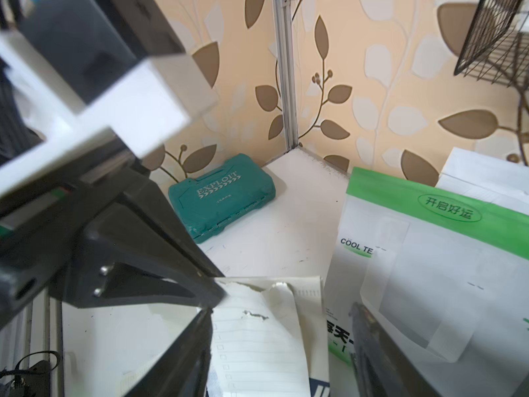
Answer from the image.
> Say the move that gets the fingers lined up with the lined receipt at (262, 374).
0.6 inches to the left, 4.3 inches down.
> For this image, determine the depth of the lined receipt at (262, 374).
Approx. 6.9 inches.
